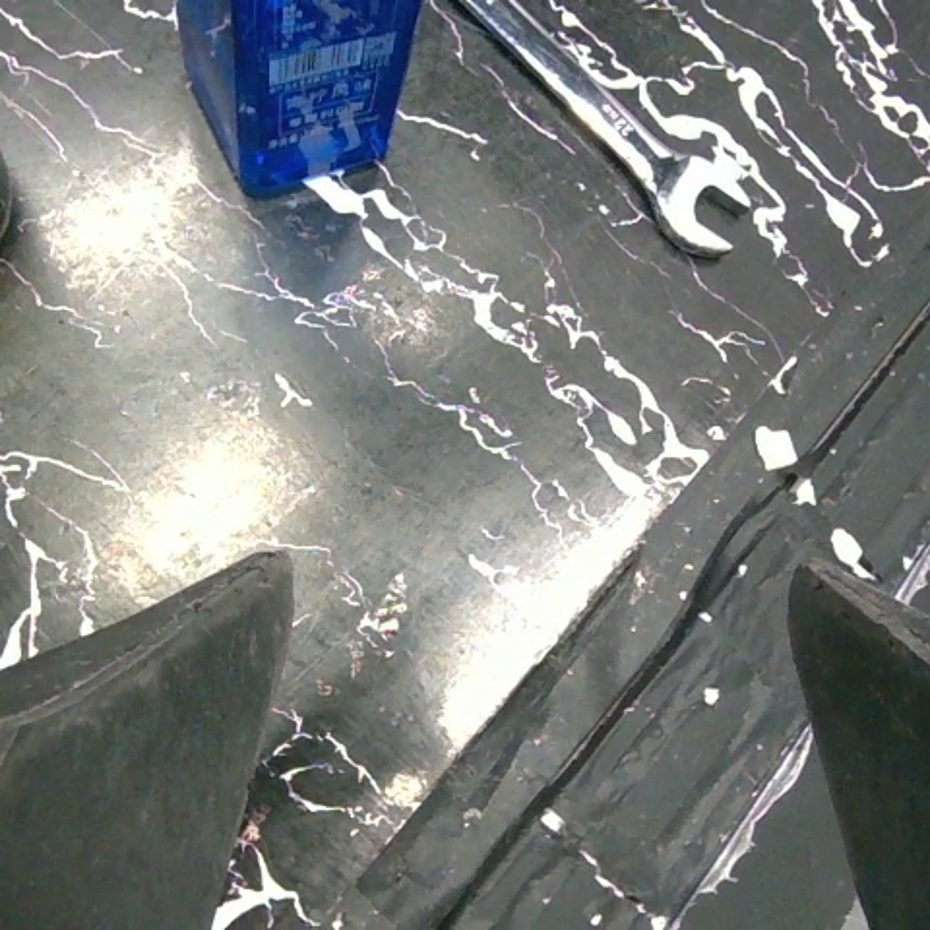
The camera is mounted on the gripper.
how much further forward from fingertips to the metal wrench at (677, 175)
approximately 251mm
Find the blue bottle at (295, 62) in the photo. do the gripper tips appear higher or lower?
lower
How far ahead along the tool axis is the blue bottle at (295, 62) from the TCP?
approximately 174mm
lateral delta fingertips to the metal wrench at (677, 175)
right 57mm
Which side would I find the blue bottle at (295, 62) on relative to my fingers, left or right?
left
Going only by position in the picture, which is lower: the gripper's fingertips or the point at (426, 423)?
the gripper's fingertips
